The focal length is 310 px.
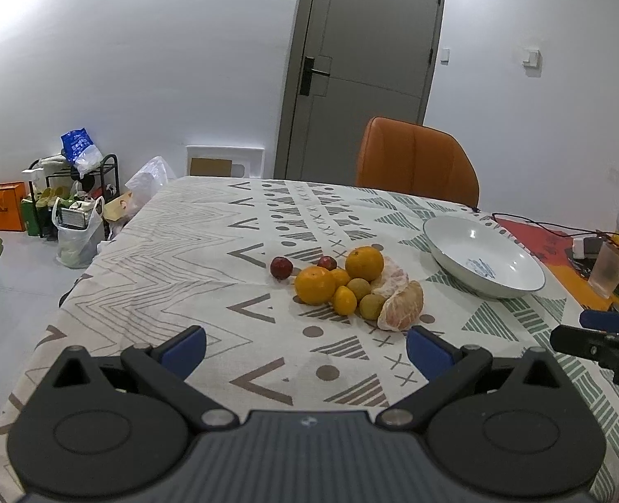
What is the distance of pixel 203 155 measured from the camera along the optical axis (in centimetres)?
162.3

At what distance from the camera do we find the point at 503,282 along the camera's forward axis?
14.91 inches

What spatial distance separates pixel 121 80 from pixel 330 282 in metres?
1.834

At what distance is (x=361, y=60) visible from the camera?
4.955ft

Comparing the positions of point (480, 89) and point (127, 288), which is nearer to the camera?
point (127, 288)

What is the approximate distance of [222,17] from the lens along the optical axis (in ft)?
4.153

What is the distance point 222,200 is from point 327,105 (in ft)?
4.577

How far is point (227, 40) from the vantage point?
134.7 centimetres

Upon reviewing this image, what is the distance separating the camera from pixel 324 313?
0.287 metres

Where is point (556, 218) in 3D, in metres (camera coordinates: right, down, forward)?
(0.906, -0.124, 0.843)

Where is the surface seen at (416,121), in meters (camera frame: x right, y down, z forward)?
(0.682, -0.827, 1.741)

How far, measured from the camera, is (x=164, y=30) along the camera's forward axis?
4.042ft

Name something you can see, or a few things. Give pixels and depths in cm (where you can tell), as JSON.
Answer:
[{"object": "small black rack", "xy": [72, 187], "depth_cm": 140.6}, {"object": "fruits", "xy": [353, 285], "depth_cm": 29.9}, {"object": "orange box", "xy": [5, 206]}, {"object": "table", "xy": [155, 269], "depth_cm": 29.5}]

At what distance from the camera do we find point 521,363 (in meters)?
0.070

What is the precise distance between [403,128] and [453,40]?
1.083 metres

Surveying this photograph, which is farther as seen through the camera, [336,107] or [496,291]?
[336,107]

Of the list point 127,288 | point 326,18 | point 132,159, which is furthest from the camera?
point 132,159

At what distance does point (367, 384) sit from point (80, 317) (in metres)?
0.253
